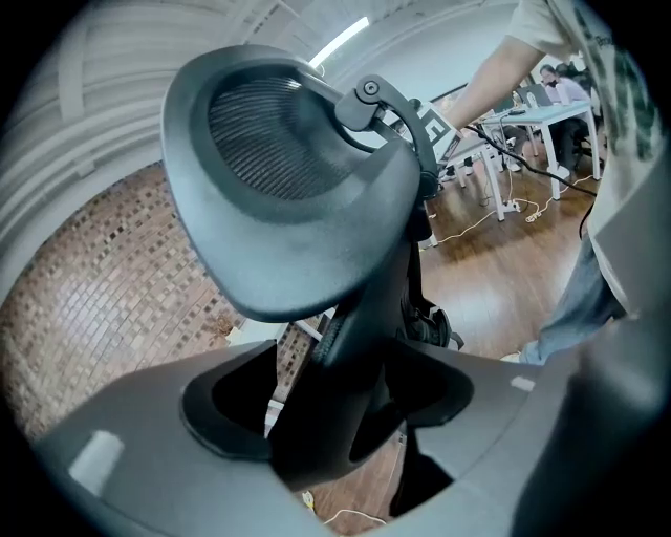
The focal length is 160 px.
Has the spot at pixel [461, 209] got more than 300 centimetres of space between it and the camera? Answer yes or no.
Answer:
No.
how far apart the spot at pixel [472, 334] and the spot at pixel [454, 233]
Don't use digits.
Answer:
One hundred three centimetres.
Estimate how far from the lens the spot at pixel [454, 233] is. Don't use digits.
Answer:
One hundred thirty-five centimetres.
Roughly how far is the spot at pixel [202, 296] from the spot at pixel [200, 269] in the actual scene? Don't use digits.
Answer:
Twenty centimetres.
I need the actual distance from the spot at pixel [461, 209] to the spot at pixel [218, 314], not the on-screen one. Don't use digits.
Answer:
Two hundred fifty-seven centimetres.
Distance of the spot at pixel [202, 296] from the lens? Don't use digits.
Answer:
Ninety-two centimetres.
